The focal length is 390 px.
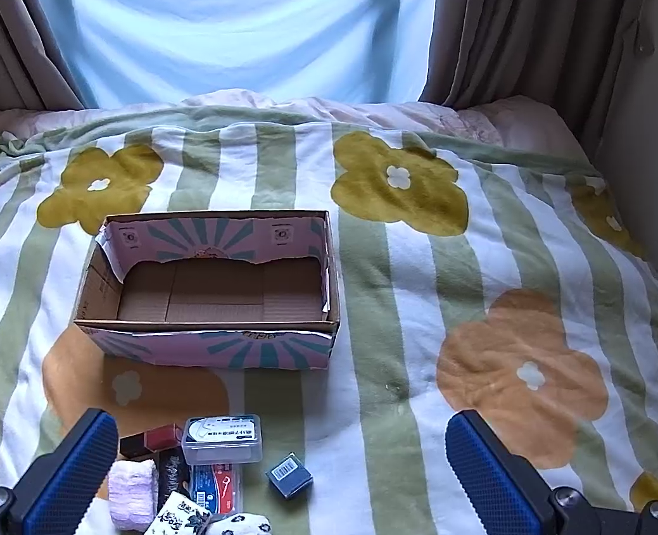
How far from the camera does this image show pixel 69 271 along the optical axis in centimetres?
52.2

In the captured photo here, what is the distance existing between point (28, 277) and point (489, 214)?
0.790 meters

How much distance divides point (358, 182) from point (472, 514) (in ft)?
1.782

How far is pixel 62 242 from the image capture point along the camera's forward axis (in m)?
0.546

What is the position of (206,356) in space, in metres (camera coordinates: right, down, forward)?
(-0.150, 0.110, 0.454)

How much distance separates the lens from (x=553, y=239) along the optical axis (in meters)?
0.581

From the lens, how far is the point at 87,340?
1.537 feet

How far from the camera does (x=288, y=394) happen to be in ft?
1.506

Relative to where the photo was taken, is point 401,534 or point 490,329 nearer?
point 401,534

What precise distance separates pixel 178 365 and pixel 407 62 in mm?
1027

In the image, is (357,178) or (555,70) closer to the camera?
(357,178)

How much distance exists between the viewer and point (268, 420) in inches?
17.12

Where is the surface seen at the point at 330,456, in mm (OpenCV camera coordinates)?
(6, 218, 414)

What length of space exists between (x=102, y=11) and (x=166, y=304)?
91.5 centimetres

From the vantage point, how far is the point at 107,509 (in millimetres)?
323

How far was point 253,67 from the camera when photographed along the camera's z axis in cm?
101.0

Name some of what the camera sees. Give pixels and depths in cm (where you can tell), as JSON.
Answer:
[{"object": "clear plastic case", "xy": [221, 438]}, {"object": "small dark box", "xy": [288, 475], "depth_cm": 36.9}]

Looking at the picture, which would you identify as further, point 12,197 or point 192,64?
point 192,64
